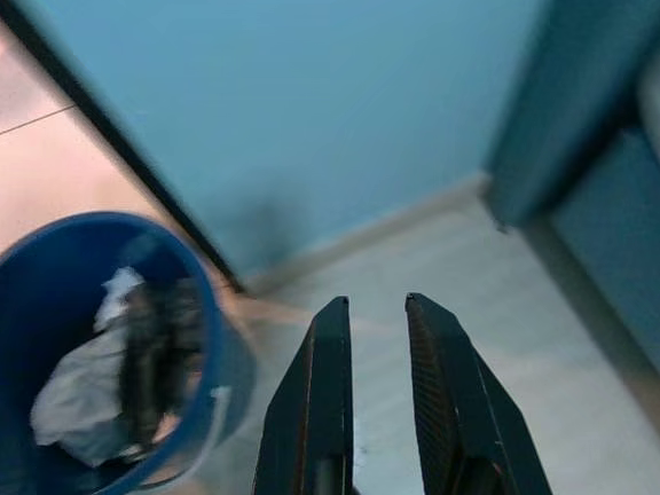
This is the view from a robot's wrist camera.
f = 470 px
(1) Give the depth of the spot at (87, 424) relative to the camera. [cm] No need to be exact.
Solution: 50 cm.
(2) How far away does the spot at (62, 370) sit from the point where this was shot (cm)? No need to be exact.
Solution: 49 cm.
(3) Estimate the camera's range to the spot at (472, 405). [cm] No need to be exact.
Solution: 7 cm.
(4) Give me the range from the camera to the spot at (442, 362). [cm] No need to be exact.
Solution: 8 cm.
